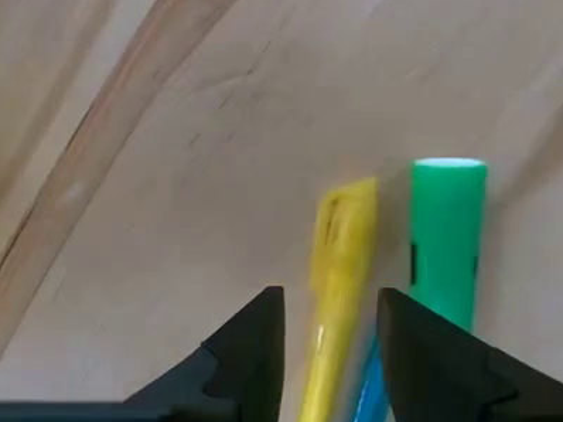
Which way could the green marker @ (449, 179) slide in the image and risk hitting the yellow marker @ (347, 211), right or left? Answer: Left
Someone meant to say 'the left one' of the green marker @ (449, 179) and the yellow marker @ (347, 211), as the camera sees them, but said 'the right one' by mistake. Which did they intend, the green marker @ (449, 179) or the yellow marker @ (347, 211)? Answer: The yellow marker
